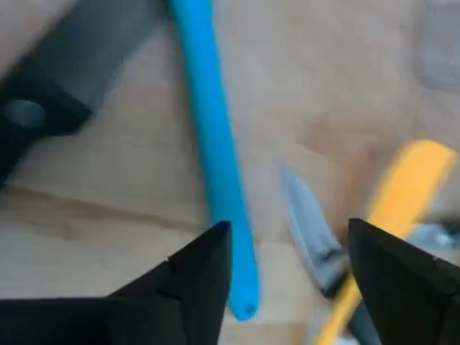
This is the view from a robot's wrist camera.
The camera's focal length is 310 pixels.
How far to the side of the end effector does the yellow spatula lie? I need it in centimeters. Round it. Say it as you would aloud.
right: seven centimetres

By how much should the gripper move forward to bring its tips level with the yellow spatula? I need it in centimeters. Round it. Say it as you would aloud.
five centimetres

